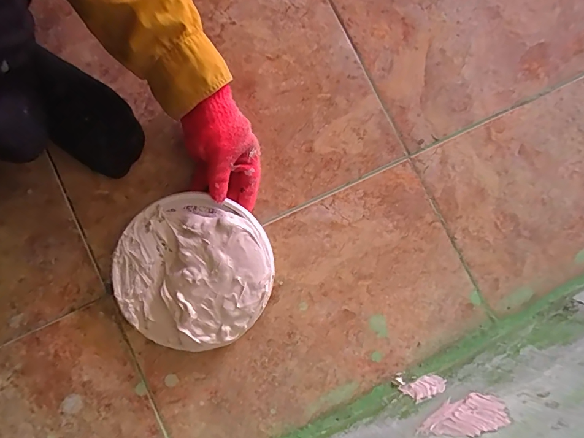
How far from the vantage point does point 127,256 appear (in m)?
0.41

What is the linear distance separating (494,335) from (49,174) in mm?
568

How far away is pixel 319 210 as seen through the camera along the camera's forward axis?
0.46m

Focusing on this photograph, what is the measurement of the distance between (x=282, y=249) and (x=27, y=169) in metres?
0.32

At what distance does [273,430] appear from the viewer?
0.43 meters

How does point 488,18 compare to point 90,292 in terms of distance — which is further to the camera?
point 488,18

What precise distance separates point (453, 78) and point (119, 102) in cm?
42.4

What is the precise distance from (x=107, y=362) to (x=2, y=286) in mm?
150

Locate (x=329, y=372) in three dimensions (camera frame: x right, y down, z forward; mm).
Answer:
(44, 180, 438)

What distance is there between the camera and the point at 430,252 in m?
0.47

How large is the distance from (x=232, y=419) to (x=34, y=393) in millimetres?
223

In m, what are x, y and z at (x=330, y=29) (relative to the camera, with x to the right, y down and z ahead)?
(0.051, -0.250, 0.492)

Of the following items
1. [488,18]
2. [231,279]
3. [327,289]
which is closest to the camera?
[231,279]

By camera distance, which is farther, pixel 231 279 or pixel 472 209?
pixel 472 209

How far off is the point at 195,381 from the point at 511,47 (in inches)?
23.38

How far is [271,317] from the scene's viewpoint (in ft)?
1.45

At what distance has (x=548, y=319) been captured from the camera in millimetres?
436

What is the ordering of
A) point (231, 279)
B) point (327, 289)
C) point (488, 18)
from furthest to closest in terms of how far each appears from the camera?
point (488, 18) → point (327, 289) → point (231, 279)

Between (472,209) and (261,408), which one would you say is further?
(472,209)

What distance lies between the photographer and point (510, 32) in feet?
1.69

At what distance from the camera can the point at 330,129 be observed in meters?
0.47

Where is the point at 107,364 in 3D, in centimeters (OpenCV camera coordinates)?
(-21.1, 16.6, 42.5)

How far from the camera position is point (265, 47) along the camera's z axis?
48.1 centimetres
